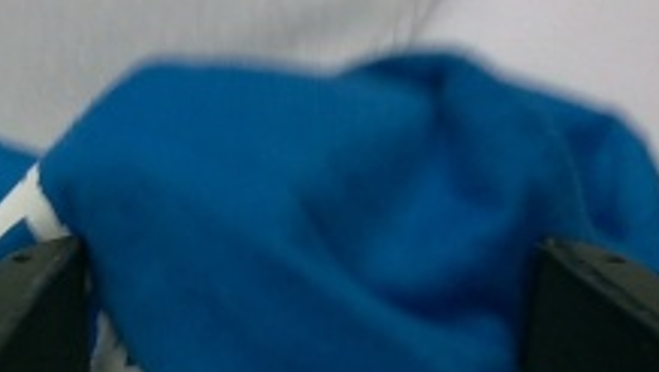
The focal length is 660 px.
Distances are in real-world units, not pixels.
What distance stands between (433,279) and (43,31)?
0.171 m

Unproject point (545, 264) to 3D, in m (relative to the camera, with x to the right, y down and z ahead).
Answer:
(0.030, 0.011, 0.096)

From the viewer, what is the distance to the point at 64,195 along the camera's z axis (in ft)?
0.313

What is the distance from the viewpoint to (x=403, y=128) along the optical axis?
108 millimetres

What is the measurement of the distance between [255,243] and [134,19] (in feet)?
0.515

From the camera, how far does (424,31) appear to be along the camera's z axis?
227 mm

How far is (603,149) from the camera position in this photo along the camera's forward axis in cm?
14.9

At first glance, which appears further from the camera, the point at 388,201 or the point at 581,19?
the point at 581,19

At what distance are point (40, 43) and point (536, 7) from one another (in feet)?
0.553

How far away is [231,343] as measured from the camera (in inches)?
3.38

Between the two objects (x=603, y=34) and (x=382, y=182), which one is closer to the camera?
(x=382, y=182)

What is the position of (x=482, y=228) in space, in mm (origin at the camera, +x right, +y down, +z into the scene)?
(22, 6, 100)

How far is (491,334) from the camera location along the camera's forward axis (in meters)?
0.100

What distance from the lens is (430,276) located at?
0.097 m

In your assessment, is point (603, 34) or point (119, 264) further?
point (603, 34)

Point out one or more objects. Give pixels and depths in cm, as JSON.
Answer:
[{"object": "blue garment", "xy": [367, 249], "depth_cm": 9.8}]

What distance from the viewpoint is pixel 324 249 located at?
0.092 meters

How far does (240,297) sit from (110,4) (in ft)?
0.555
